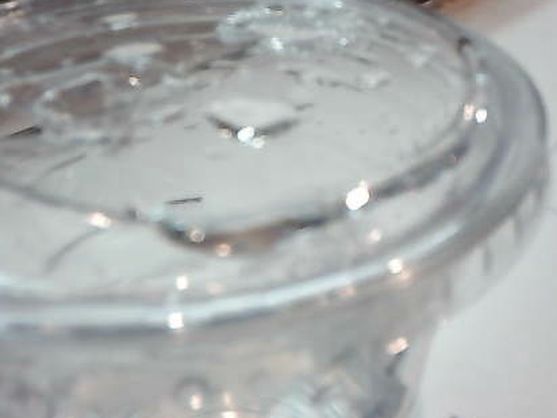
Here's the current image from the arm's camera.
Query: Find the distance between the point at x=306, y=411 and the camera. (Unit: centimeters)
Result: Close to 18.3 cm.
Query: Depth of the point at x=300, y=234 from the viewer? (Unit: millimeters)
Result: It's about 255 mm away.
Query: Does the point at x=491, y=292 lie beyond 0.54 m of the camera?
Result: No.
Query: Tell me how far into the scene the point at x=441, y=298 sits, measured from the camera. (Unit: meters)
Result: Looks like 0.222 m.
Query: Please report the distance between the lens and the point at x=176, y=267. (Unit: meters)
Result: Around 0.241 m.
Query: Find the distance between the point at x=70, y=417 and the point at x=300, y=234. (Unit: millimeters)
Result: Estimated: 113 mm.
